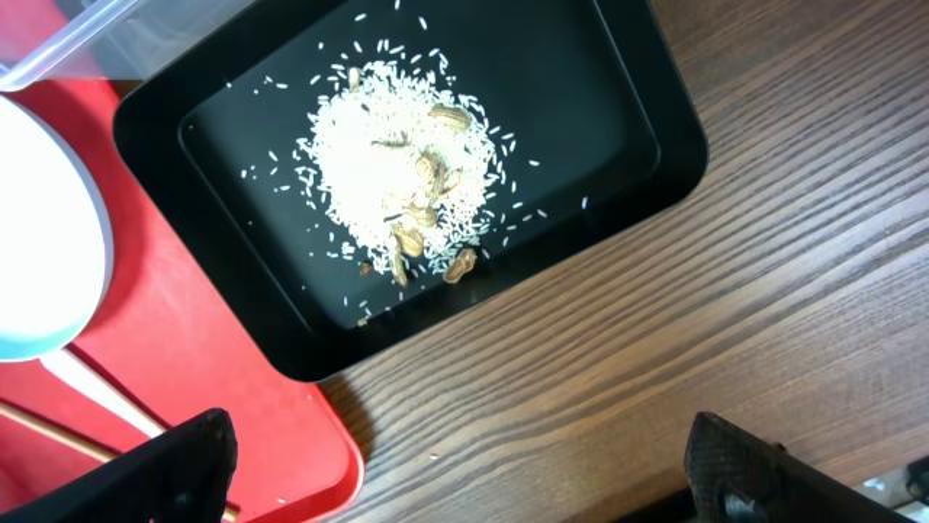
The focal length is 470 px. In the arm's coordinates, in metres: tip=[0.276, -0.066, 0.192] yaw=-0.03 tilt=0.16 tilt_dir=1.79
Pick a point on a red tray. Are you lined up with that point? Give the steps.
Red tray: pixel (166, 342)
Where the gripper would land: (475, 227)
Gap right in the image ≈ -0.215 m
Gap up in the image ≈ -0.084 m
Image right, in the arm's axes = (cos(yaw), sin(yaw)) = (cos(-0.03), sin(-0.03)) = (1.000, -0.030)
Image up, in the arm's axes = (-sin(yaw), cos(yaw)) = (0.030, 1.000)
Move = gap right × image right + gap up × image up = -0.215 × (1.000, -0.030) + (-0.084) × (0.030, 1.000) = (-0.218, -0.078) m
New position = tip + move = (0.276, -0.066) + (-0.218, -0.078) = (0.058, -0.144) m
Length of the move = √((-0.218)² + (-0.078)²) = 0.232 m
Lined up (within 0.02 m)? 0.232 ≥ 0.02, so no
